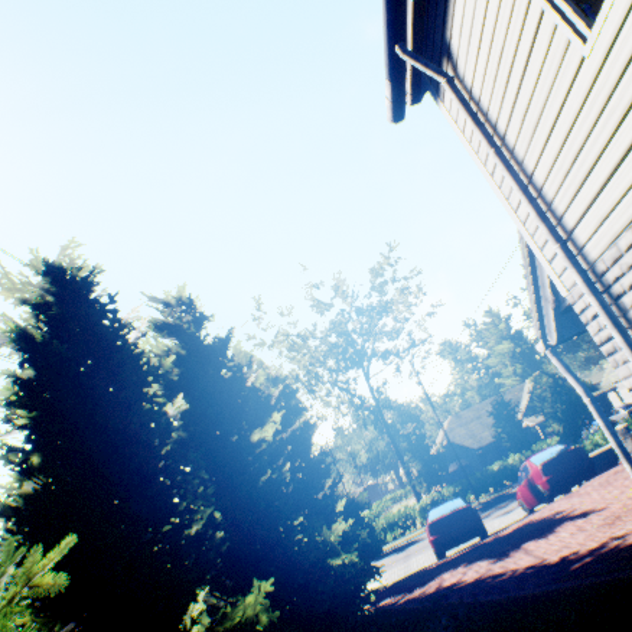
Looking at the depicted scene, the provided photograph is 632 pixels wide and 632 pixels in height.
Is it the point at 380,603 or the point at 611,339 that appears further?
the point at 380,603

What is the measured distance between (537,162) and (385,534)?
125 ft

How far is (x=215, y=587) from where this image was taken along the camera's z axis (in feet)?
39.3

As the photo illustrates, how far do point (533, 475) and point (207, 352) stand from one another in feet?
37.6

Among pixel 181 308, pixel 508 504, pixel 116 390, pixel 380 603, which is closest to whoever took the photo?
pixel 116 390

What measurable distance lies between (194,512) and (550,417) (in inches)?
929

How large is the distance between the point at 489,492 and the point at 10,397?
1503 inches

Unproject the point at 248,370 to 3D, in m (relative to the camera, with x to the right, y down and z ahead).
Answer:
(-2.68, 2.20, 19.51)

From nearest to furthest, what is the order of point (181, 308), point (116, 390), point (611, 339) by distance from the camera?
point (611, 339)
point (116, 390)
point (181, 308)

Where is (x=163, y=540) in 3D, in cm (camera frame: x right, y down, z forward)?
(-229, 343, 747)

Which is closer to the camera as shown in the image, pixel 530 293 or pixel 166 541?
pixel 530 293

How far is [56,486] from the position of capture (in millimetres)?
7192

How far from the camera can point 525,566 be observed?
342 inches

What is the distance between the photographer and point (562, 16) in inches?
115

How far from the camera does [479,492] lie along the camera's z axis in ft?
120

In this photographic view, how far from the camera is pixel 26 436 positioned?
679cm

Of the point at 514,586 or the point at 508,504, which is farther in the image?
the point at 508,504

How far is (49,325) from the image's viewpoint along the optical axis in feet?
27.4

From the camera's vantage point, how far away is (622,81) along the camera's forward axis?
2.65 m

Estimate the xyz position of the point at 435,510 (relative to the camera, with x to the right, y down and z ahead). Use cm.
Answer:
(430, 689, 1634)

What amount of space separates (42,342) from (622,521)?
35.3 ft

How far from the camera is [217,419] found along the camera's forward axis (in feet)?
40.6

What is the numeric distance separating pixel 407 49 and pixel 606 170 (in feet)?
9.40
